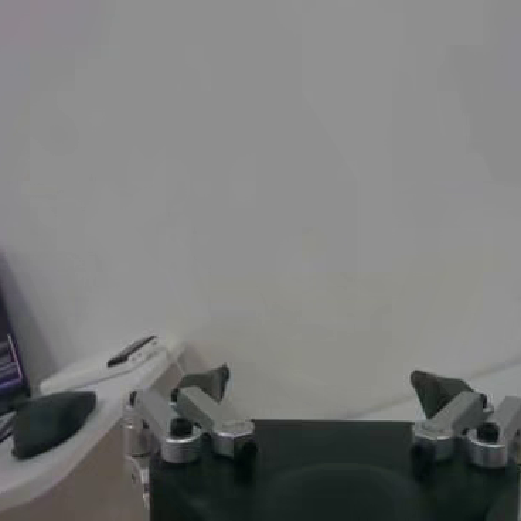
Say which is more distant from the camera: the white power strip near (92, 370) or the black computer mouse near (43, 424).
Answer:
the white power strip
